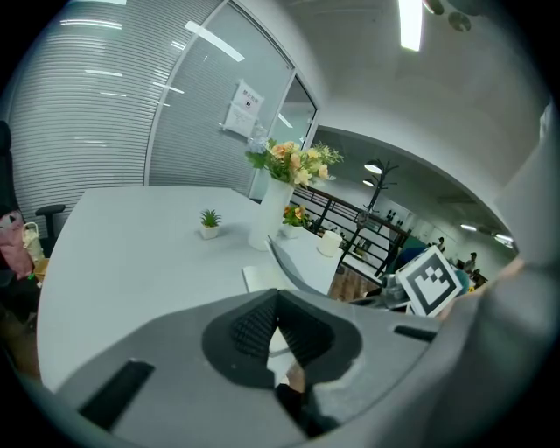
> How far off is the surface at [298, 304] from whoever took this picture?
80 mm
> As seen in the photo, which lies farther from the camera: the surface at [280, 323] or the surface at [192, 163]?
The surface at [192, 163]
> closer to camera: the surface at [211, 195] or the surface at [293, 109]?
The surface at [211, 195]
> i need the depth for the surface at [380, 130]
1486 mm
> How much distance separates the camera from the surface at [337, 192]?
4763 mm
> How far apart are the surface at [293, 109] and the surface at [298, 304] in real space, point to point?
2206 mm
